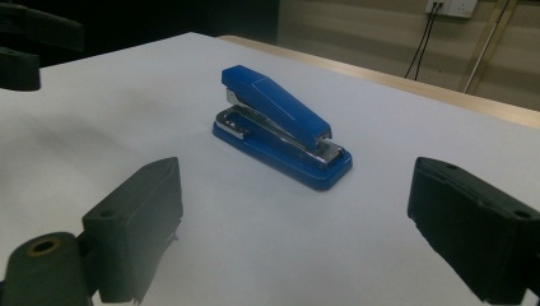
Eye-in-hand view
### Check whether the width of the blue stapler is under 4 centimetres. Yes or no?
no

